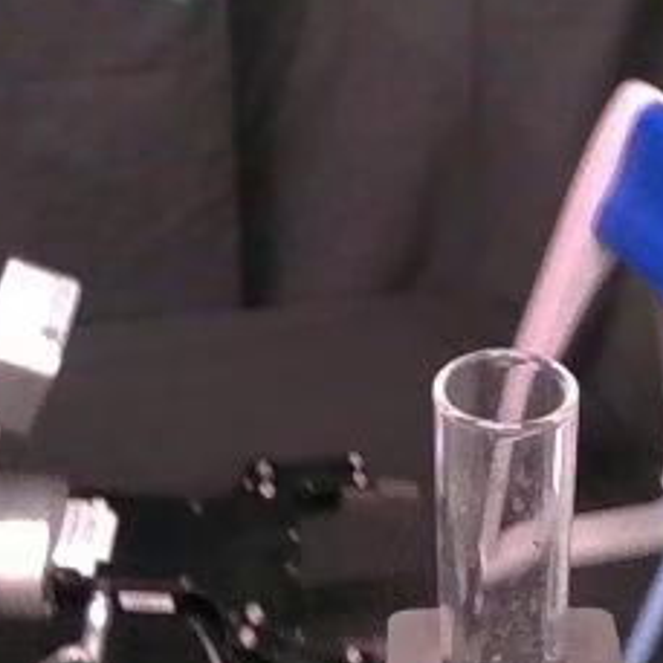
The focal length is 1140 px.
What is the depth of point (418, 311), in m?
0.920
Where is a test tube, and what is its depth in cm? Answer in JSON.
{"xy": [502, 522], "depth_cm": 12.7}
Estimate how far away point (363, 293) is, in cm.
93.6
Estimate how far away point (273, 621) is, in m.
0.448
